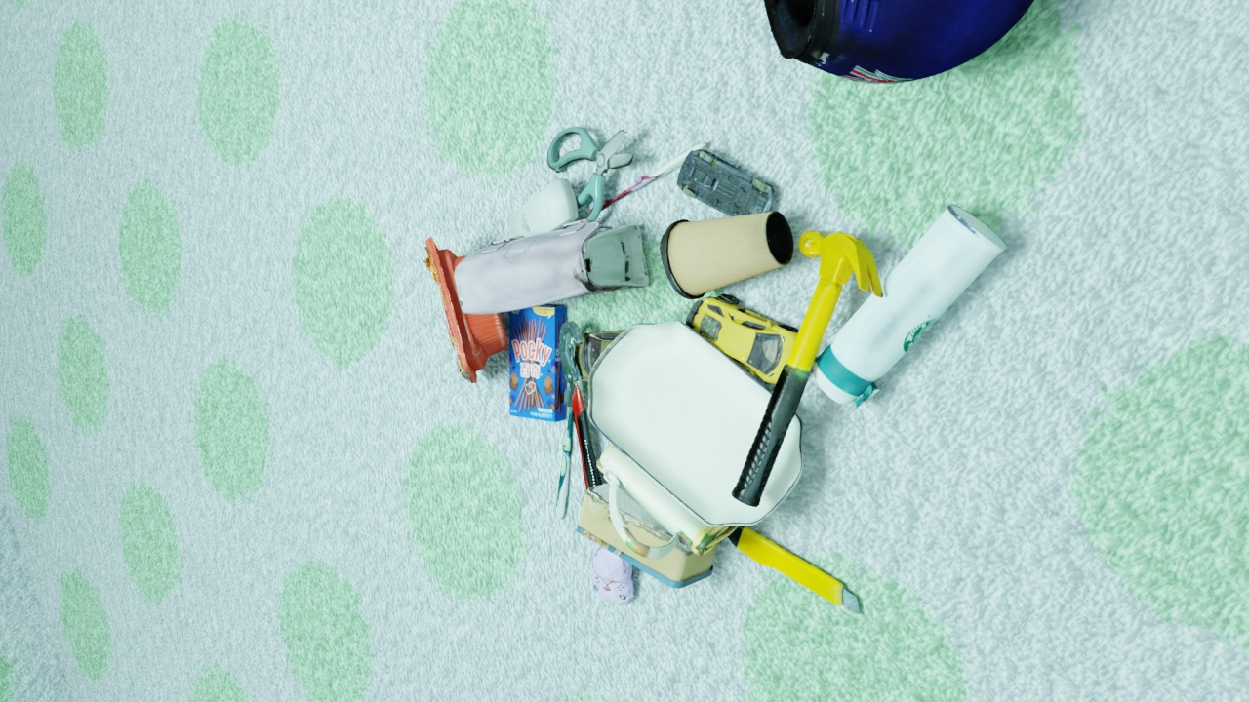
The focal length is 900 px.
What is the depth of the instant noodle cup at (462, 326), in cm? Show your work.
Endpoints: (430, 238), (475, 382)
True span ≈ 20.6 cm
Span in pixels = √((475 − 430)² + (382 − 238)²) = 151 px
Distance = focal length × true span / span in pixels = 900 × 20.6 / 151 = 122.8 cm
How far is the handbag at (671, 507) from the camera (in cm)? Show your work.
Endpoints: (598, 462), (715, 545)
True span ≈ 16.3 cm
Span in pixels = √((715 − 598)² + (545 − 462)²) = 143 px
Distance = focal length × true span / span in pixels = 900 × 16.3 / 143 = 102.6 cm
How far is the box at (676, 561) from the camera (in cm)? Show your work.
Endpoints: (582, 502), (710, 574)
True span ≈ 17.9 cm
Span in pixels = √((710 − 582)² + (574 − 502)²) = 147 px
Distance = focal length × true span / span in pixels = 900 × 17.9 / 147 = 109.6 cm
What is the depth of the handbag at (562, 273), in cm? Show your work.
Endpoints: (453, 281), (642, 246)
True span ≈ 23.8 cm
Span in pixels = √((642 − 453)² + (281 − 246)²) = 192 px
Distance = focal length × true span / span in pixels = 900 × 23.8 / 192 = 111.6 cm
